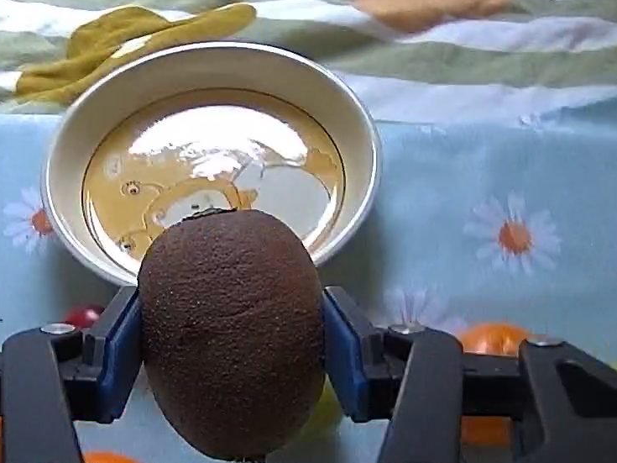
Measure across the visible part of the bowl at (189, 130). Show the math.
True size ≈ 19.7 cm
Opposite edges: (42, 176), (378, 141)
Apparent size = sqrt((378 - 42)^2 + (176 - 141)^2) = 338 px
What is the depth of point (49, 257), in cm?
35.8
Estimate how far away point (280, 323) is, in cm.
12.3
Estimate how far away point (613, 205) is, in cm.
34.9
